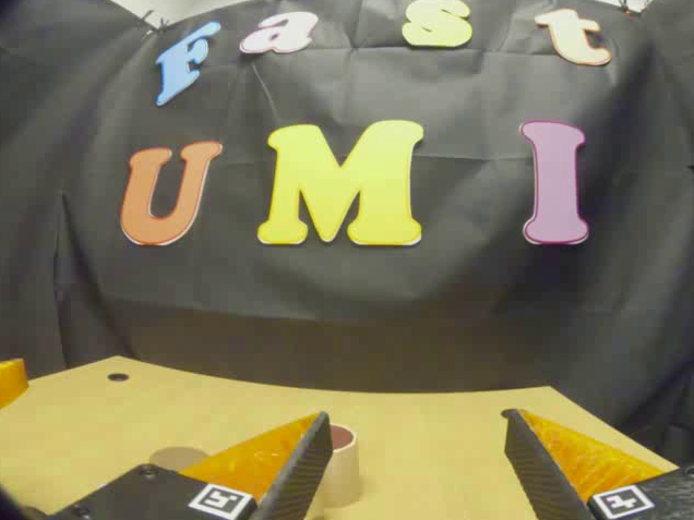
### the camera and the cup seen at [343, 464] more than 20 cm apart?
yes

### Where along the depth axis is point [218, 164], counting from the camera in centimeters?
75.9

### Point [549, 371] is how far from the cup seen at [343, 464] in centimeters?
56.4

### Which sits in front relative to the camera, point [505, 512] or point [531, 399]?
point [505, 512]

### the camera and point [353, 388] more than 100 cm apart?
no

### From point [337, 209], how far is point [505, 512] in centimeters?
64.9

### What's the distance between point [662, 420] and point [353, 388] in centimeters?
84.1

### Find the distance between point [337, 209] and the camera. I need it in centimeters.
70.3

